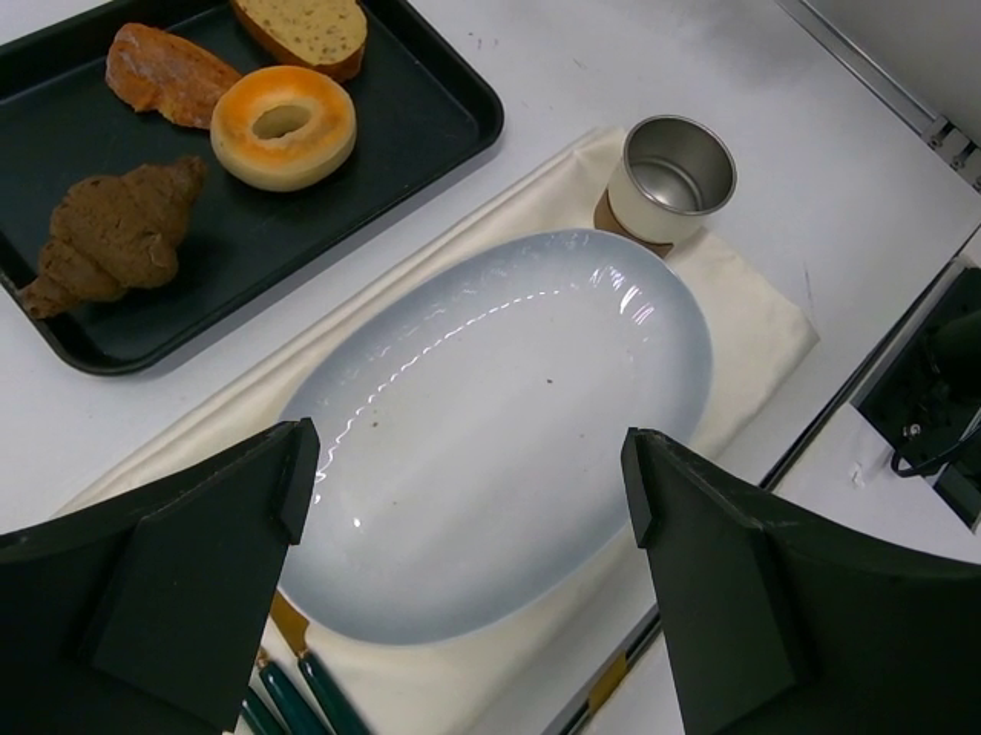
Relative to the camera, what is the 3D location of the bread? Give three values in cm along the axes x right, y down, z forward. (-16.3, -15.7, 38.6)
